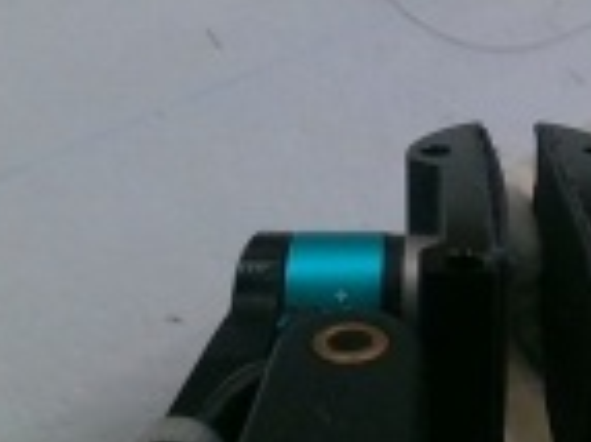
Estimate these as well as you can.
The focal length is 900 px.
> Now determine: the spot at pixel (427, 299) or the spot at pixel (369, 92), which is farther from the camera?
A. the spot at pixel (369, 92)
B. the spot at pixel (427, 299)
A
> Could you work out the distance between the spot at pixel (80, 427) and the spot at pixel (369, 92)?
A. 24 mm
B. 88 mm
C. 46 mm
B
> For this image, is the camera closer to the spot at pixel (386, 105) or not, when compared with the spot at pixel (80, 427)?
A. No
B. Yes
A
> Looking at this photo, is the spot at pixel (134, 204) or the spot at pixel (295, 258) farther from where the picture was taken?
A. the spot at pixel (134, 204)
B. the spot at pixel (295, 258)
A
